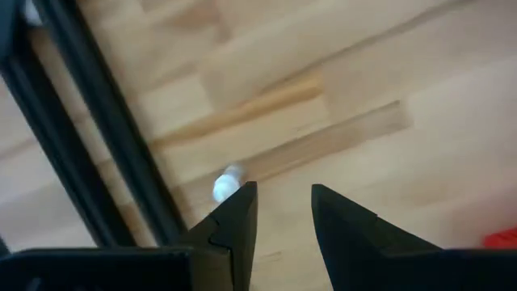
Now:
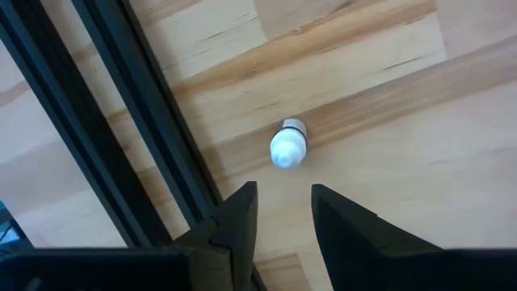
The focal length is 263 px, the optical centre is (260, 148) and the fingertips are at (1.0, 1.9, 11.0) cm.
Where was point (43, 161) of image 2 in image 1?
[40, 200]
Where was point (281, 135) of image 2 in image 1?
[225, 176]
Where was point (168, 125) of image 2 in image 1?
[144, 171]
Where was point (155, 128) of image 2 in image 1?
[134, 173]
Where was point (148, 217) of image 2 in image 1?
[128, 243]
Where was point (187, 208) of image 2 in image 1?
[158, 235]
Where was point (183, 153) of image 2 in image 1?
[155, 191]
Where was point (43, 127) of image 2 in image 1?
[42, 172]
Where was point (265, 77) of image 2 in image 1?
[214, 135]
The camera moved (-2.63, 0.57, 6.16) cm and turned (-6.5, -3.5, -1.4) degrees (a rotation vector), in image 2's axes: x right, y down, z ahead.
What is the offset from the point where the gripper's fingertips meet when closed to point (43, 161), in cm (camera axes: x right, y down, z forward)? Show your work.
Match in image 1: (40, 200)
Lens distortion: small
With the camera's turn undone = (40, 200) rotated by (6.5, 3.5, 1.4) degrees = (68, 163)
Disparity in x = 68 - 43 = 25 px
Pixels from centre = 68 - 260 = -192 px
Depth = (focal length * move right - pixels from centre * move ahead) / disparity = (263 * (-2.63) - (-192) * 6.16) / 25 = (-691.69 - (-1182.72)) / 25 = 491.03 / 25 = 19.6 cm
Right of the camera ~ -16.5 cm
Down from the camera ~ 1.0 cm
From the fingertips = (right, down, depth) - fingertips = (-16.5, 1.0, 19.6) - (1.0, 1.9, 11.0) = (-17.5, -0.9, 8.6) cm
Between the fingers? no
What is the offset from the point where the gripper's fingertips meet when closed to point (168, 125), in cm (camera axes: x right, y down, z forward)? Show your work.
Match in image 1: (144, 171)
Lens distortion: small
With the camera's turn undone = (144, 171) rotated by (6.5, 3.5, 1.4) degrees = (163, 138)
Disparity in y = 138 - 125 = 13 px
Pixels from centre = 138 - 148 = -10 px
Depth = (focal length * move down - pixels from centre * move ahead) / disparity = (263 * 0.57 - (-10) * 6.16) / 13 = (149.91 - (-61.6)) / 13 = 211.51 / 13 = 16.3 cm
Right of the camera = (x - centre x) * depth / focal length = (168 - 260) * 16.3 / 263 = -5.7 cm
Down from the camera = (y - centre y) * depth / focal length = (125 - 148) * 16.3 / 263 = -1.4 cm
From the fingertips = (right, down, depth) - fingertips = (-5.7, -1.4, 16.3) - (1.0, 1.9, 11.0) = (-6.7, -3.3, 5.3) cm
Between the fingers? no
